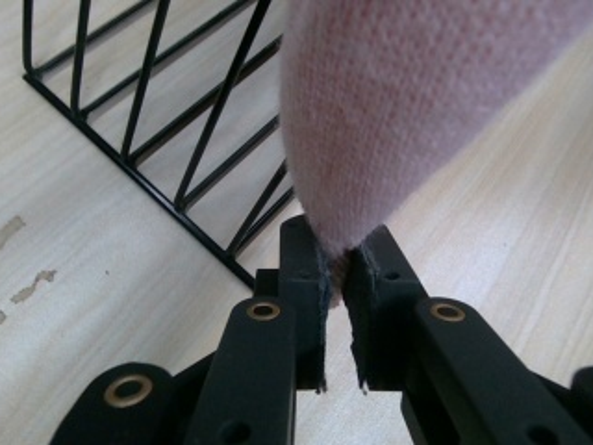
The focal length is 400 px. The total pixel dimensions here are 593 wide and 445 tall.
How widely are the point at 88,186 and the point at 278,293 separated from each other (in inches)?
5.36

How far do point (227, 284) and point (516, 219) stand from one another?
156mm

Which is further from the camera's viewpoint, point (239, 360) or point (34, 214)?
point (34, 214)

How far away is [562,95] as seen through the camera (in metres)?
0.250

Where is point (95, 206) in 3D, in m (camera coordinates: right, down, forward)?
(-0.089, -0.007, 0.177)

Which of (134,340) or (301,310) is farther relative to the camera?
(134,340)

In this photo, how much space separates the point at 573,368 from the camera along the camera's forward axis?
0.195 m

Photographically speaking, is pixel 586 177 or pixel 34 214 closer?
pixel 34 214

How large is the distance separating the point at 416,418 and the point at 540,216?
0.618ft

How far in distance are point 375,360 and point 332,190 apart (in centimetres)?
3.6

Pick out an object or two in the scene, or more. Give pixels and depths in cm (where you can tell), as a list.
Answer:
- black wire rack (171,119)
- pale wooden bench (23,186): 17.5 cm

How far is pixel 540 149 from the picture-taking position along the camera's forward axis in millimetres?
233

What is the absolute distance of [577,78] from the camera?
257mm

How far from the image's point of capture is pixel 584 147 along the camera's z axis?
24.0 centimetres

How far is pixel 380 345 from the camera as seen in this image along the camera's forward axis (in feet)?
0.265

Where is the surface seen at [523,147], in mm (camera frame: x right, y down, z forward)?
(131, -43, 231)

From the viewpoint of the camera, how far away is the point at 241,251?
18.3cm

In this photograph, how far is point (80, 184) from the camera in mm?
179
